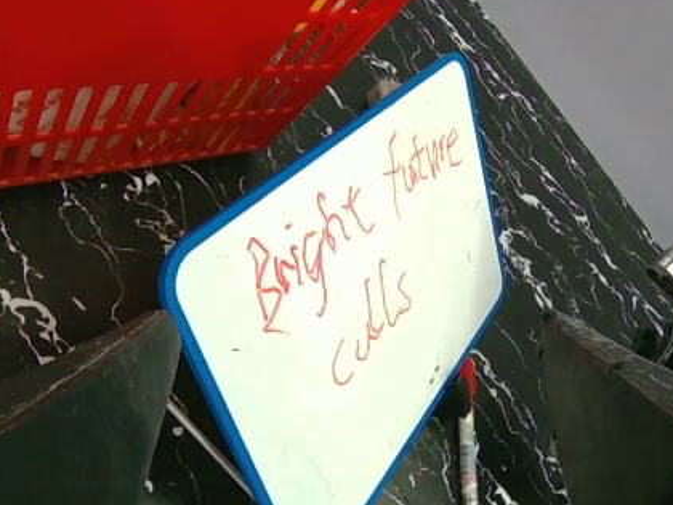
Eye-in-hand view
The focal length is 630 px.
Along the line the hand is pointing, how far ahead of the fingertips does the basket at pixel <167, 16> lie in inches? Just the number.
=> 7.4
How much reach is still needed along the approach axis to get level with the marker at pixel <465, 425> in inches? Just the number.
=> 4.5
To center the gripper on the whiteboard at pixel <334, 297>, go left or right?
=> left
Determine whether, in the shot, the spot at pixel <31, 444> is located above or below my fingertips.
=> below
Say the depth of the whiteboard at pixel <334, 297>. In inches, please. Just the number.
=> 13.2
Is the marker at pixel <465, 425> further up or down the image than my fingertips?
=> down
